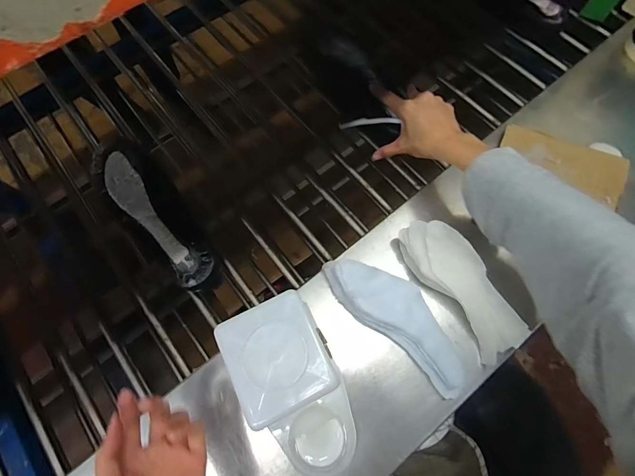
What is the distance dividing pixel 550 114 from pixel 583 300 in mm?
380

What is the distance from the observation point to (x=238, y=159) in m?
0.961

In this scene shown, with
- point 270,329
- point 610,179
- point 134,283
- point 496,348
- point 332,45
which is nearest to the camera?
point 270,329

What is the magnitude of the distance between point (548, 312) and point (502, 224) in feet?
0.330

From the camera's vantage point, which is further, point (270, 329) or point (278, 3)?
point (278, 3)

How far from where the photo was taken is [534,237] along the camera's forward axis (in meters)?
0.346

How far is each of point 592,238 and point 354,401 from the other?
30.7 cm

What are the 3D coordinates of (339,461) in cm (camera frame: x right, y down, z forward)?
(2.4, 24.6, 37.8)

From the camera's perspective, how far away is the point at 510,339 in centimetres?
41.8

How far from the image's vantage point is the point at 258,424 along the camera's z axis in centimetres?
32.1

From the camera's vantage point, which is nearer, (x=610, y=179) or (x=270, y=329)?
(x=270, y=329)

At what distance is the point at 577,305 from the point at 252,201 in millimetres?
741

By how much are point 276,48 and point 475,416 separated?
1087 mm

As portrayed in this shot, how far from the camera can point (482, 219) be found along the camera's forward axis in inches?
16.24

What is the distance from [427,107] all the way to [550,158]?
0.703 ft

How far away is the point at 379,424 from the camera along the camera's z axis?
1.358 feet

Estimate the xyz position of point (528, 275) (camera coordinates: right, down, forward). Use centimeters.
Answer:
(22.9, 4.1, 37.4)

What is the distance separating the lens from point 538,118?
550 millimetres

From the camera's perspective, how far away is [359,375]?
0.434m

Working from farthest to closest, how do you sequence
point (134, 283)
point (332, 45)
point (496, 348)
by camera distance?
1. point (134, 283)
2. point (332, 45)
3. point (496, 348)

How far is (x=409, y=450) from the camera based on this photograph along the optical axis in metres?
0.402

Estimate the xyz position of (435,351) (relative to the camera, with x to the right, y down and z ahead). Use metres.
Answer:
(0.145, 0.139, 0.422)

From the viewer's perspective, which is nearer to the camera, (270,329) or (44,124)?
(270,329)
